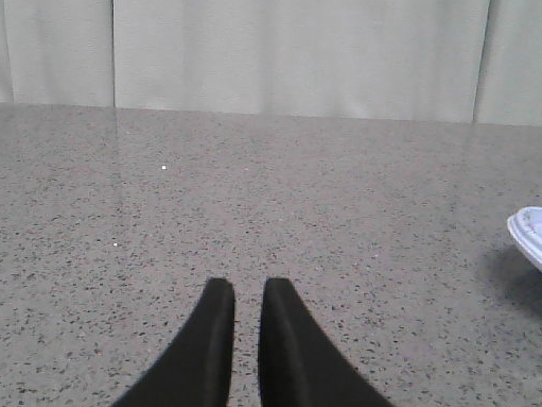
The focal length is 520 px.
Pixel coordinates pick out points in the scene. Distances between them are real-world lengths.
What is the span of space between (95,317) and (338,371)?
21.2 cm

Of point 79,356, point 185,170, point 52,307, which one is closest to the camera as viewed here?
point 79,356

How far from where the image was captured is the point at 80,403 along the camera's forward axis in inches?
8.54

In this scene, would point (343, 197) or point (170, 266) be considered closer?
point (170, 266)

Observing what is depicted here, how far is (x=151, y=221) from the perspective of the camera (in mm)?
361

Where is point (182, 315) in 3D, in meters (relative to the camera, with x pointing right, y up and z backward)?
(-0.045, -0.057, -0.272)

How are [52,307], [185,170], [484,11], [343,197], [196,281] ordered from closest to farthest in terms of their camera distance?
1. [52,307]
2. [196,281]
3. [343,197]
4. [185,170]
5. [484,11]

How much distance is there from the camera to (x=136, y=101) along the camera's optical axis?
60.7 cm

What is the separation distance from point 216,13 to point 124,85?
0.137m

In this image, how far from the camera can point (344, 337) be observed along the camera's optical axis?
265 millimetres

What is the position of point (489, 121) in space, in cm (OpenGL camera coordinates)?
(26.4, 10.0, -64.4)

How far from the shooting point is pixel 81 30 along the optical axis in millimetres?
568

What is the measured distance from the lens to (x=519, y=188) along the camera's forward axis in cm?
46.0

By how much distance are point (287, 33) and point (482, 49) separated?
22.5 cm

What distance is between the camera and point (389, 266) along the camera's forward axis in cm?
32.9

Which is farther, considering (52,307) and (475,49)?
(475,49)

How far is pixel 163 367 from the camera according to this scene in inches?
3.11

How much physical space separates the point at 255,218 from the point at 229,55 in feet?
0.931

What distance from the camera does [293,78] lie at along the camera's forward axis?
2.058 ft

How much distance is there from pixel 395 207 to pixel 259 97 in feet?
0.892

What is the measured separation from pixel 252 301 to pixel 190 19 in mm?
386

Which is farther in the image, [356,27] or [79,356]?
[356,27]

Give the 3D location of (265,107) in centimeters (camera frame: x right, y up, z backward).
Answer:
(-0.6, 11.6, -62.8)
